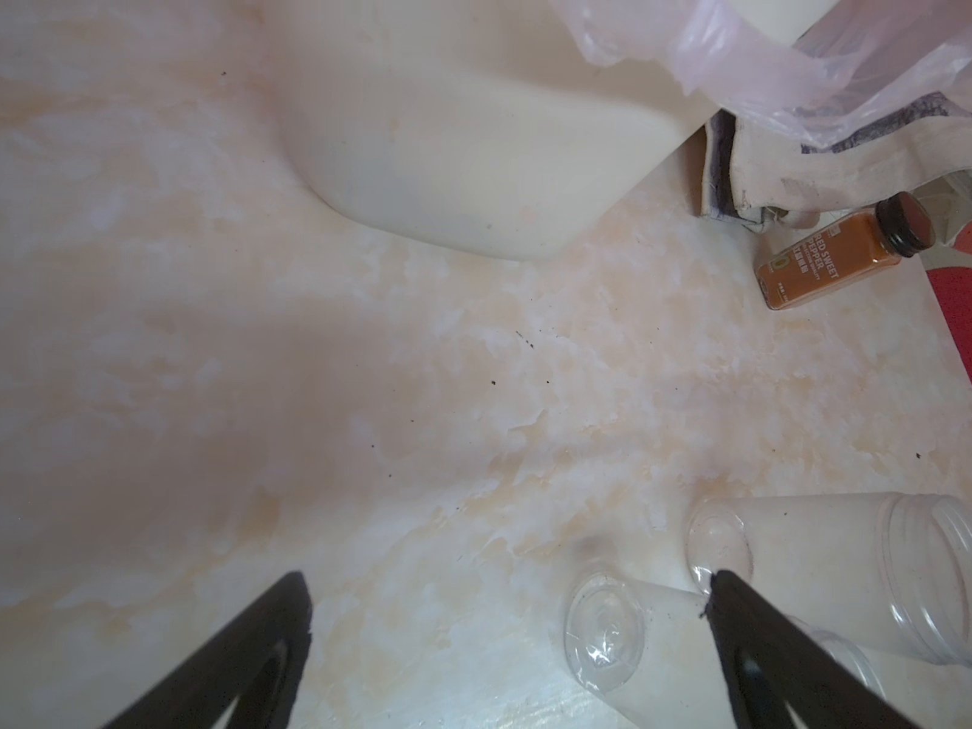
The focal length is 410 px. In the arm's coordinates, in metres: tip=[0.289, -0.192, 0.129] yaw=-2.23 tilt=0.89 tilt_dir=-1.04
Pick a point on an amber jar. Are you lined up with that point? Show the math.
Amber jar: pixel (881, 234)
Spot straight below the gripper: (411, 548)
Gap right in the image ≈ 0.295 m
Gap up in the image ≈ 0.186 m
Image right, in the arm's axes = (cos(yaw), sin(yaw)) = (cos(-2.23), sin(-2.23)) = (-0.612, -0.790)
Image up, in the arm's axes = (-sin(yaw), cos(yaw)) = (0.790, -0.612)
Move = gap right × image right + gap up × image up = 0.295 × (-0.612, -0.790) + 0.186 × (0.790, -0.612) = (-0.034, -0.347) m
Goal = tip + move = (0.289, -0.192) + (-0.034, -0.347) = (0.255, -0.539) m
Length of the move = √((-0.034)² + (-0.347)²) = 0.349 m
Lined up (within 0.02 m)? 0.349 ≥ 0.02, so no
